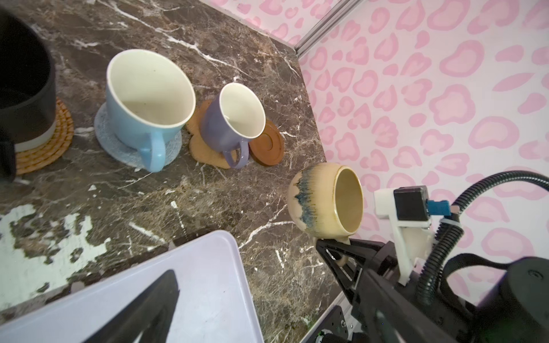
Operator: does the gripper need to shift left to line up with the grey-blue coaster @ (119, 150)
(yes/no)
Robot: yes
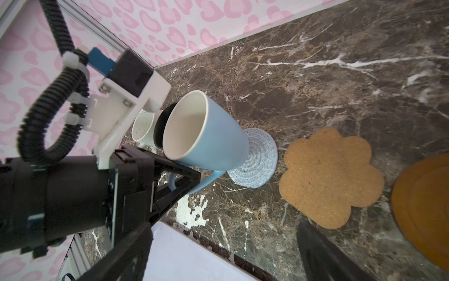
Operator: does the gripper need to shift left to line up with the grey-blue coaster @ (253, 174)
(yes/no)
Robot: no
